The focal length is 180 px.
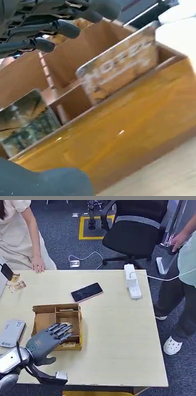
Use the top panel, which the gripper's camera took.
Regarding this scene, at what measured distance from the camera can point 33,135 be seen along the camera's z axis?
0.509ft

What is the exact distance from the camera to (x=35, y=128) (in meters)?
0.154

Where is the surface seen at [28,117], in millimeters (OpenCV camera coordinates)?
(-62, 18, 152)

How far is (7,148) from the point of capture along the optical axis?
0.503 ft

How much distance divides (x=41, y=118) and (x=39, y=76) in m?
0.151

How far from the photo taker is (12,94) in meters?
0.281

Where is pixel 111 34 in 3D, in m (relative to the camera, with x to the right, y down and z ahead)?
(0.018, -0.090, 0.255)

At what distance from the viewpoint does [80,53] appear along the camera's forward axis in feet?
0.846

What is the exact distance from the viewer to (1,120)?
0.149 m

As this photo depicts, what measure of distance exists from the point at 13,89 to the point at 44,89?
5.2cm

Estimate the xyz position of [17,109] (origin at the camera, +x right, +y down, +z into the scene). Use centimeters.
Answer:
(-7.2, 1.1, 14.9)

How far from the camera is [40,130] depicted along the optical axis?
0.509ft

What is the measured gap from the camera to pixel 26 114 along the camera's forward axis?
0.496 feet

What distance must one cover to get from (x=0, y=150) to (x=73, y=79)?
0.475 ft

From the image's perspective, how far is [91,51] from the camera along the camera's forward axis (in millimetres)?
259
